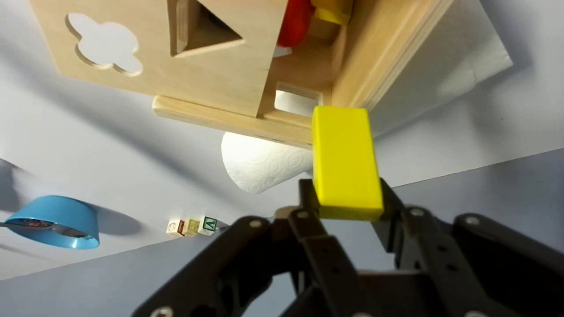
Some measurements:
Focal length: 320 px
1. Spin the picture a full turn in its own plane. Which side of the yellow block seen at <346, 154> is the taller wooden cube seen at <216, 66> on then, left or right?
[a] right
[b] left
b
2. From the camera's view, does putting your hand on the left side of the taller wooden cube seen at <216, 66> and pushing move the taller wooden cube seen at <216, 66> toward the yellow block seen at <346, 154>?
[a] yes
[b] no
a
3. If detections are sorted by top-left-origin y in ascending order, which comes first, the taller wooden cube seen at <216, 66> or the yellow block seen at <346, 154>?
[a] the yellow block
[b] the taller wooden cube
b
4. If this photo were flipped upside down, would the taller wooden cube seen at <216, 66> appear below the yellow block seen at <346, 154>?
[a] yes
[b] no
a
